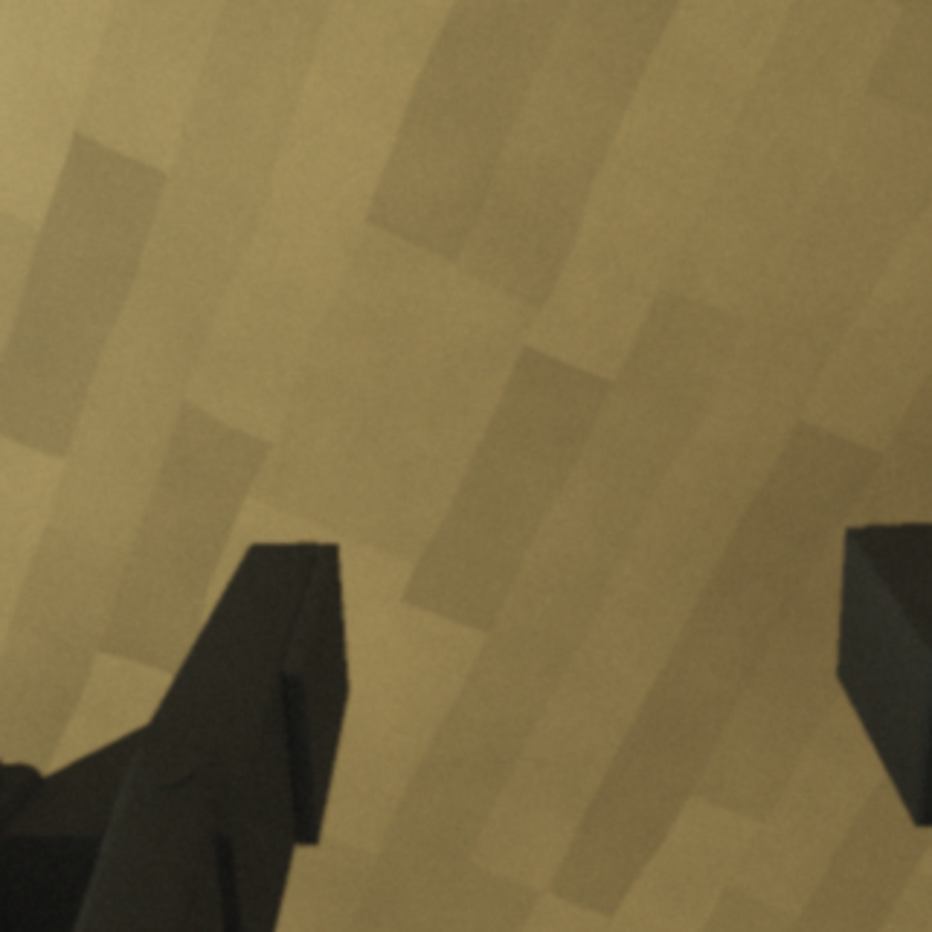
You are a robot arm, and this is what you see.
**Question:** How much reach is still needed along the approach axis to get level with the point at <884, 872>, in mm? Leave out the unit.
**Answer:** 51

**Question:** How far in front of the tool tip does the point at <175, 1> sit along the tool axis, ignoring sideways offset, in mm? Leave out the unit.
**Answer:** 51

**Question:** Is the point at <884, 872> leftwards compared to the claw? True or false?
**Answer:** False.

**Question:** Does the point at <175, 1> lie on the left-hand or right-hand side of the gripper?
**Answer:** left

